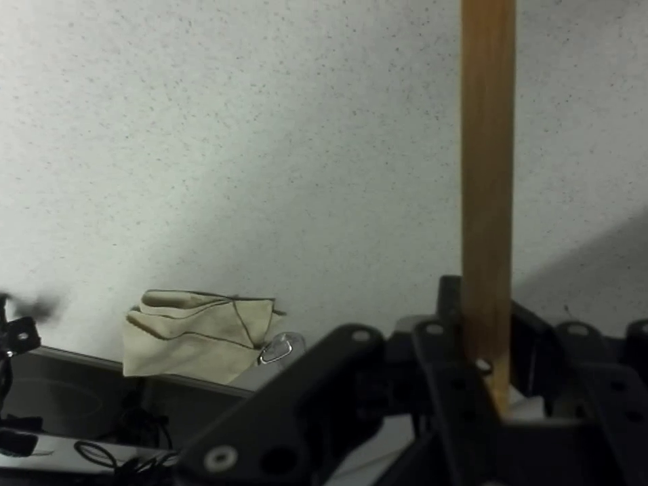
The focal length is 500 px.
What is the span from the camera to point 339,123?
14.12 inches

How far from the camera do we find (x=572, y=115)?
1.158 ft

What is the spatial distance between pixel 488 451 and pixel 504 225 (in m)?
0.06

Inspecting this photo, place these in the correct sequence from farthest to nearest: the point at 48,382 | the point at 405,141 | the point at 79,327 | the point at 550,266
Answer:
the point at 48,382 > the point at 79,327 > the point at 550,266 > the point at 405,141

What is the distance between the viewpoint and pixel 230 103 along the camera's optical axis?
34.4 centimetres

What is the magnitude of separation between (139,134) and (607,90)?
1.091ft

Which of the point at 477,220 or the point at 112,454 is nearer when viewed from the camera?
the point at 477,220

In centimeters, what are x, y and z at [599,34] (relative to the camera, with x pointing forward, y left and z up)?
(30.2, -17.5, 13.2)

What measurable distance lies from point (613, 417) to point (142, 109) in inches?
13.32

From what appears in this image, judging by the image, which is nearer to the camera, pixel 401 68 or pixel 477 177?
pixel 477 177

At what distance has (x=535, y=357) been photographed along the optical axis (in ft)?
0.39

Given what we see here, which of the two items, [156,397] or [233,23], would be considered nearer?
[233,23]

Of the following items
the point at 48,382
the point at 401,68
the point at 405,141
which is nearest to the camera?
the point at 401,68

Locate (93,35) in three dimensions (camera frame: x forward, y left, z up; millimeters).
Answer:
(305, 134, 122)

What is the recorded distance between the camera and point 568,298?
0.54m

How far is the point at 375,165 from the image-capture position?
1.288 ft

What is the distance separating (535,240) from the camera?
473 mm

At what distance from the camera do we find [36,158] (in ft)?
1.26

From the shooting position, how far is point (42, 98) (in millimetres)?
342

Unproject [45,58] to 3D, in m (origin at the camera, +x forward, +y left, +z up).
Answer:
(0.318, 0.167, 0.112)

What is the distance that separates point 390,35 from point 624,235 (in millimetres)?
324

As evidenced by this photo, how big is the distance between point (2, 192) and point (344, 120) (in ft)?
0.90

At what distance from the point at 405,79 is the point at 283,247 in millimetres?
207
